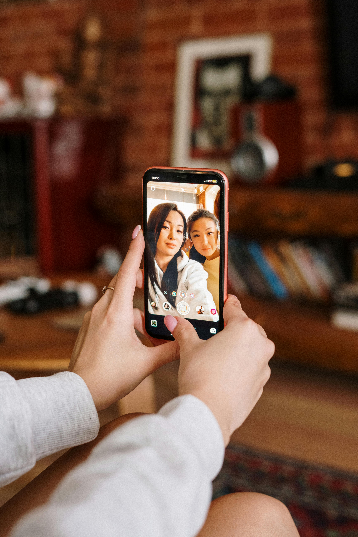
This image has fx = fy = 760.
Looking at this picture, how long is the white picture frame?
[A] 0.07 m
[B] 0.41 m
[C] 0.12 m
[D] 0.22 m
B
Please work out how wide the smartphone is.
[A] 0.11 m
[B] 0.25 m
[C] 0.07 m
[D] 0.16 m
C
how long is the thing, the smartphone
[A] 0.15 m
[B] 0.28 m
A
